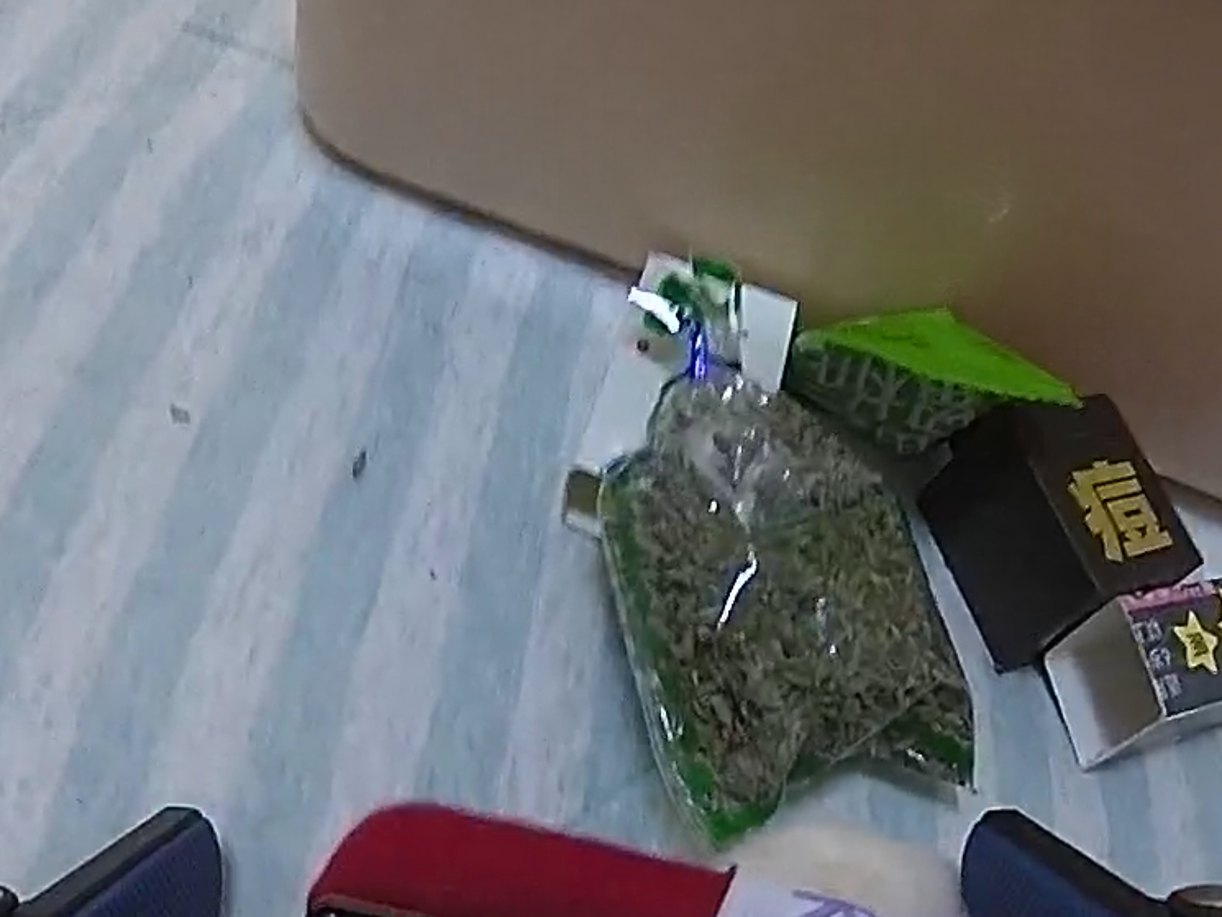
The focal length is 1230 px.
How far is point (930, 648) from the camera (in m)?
0.185
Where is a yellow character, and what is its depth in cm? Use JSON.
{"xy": [1119, 512], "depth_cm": 20.7}
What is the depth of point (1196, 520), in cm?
25.7
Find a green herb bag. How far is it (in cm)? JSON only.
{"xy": [776, 596], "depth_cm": 18.3}
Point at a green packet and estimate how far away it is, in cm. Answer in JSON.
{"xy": [906, 381], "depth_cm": 20.9}
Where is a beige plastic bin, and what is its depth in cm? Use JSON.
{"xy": [838, 4], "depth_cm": 18.4}
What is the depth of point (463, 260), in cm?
23.8
